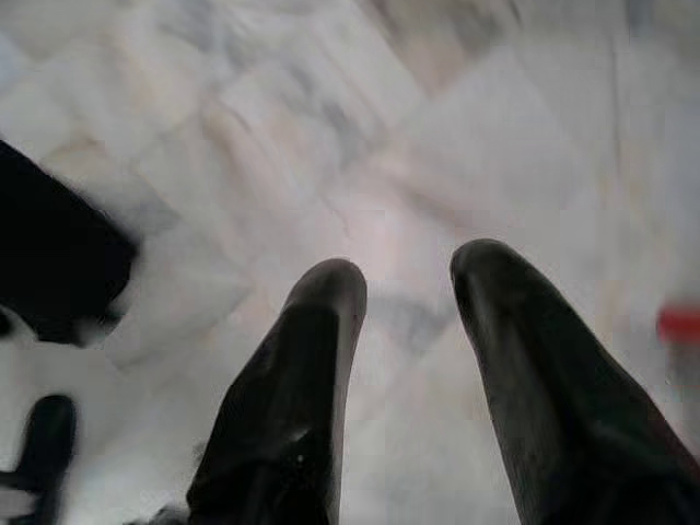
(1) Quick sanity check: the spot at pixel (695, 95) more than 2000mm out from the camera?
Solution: No
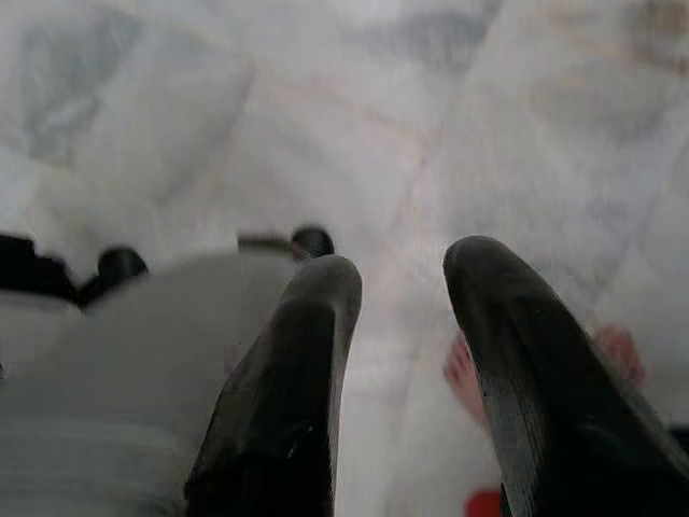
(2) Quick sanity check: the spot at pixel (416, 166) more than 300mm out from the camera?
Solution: Yes
